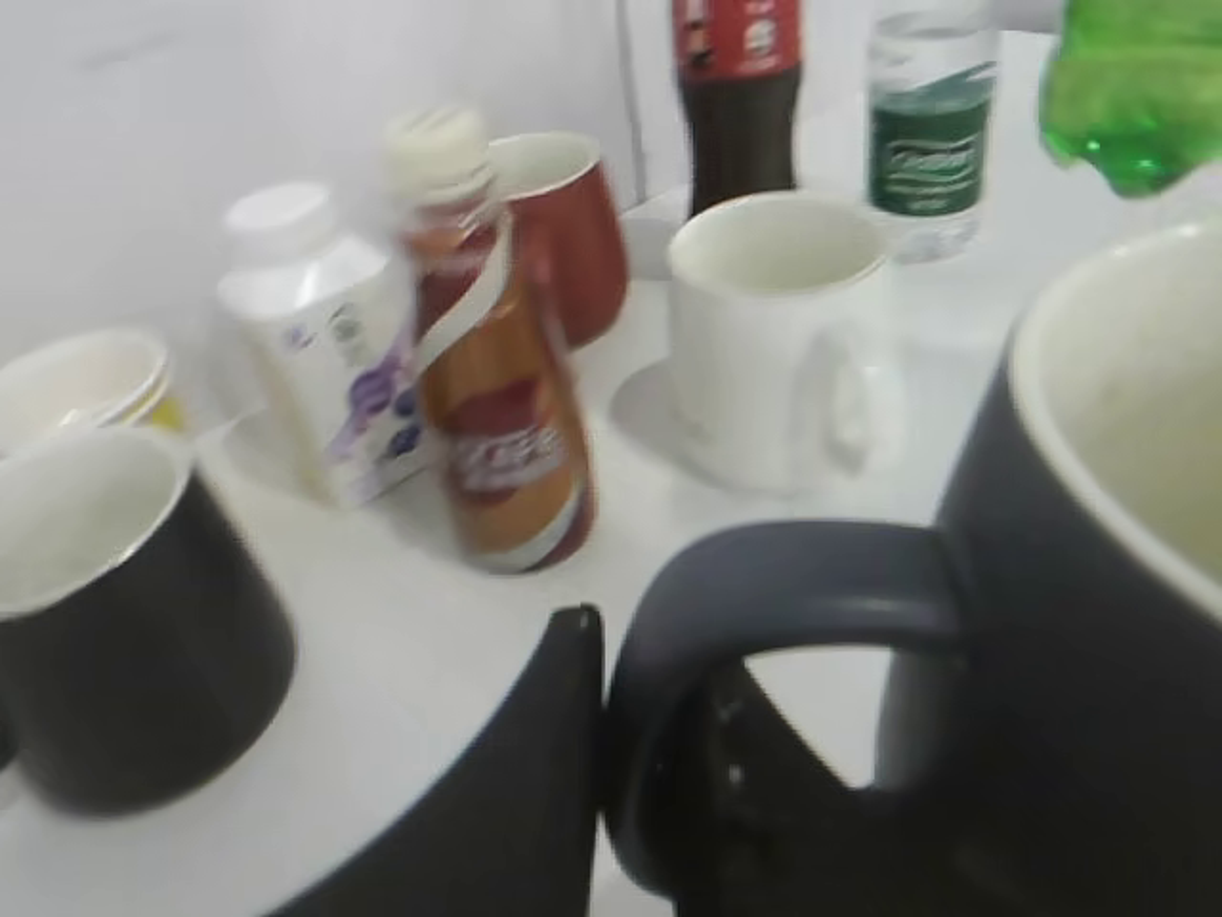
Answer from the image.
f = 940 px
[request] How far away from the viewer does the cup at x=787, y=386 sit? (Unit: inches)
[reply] 13.1 in
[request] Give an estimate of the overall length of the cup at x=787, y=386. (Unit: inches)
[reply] 4.7 in
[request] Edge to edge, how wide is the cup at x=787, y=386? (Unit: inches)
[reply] 3.2 in
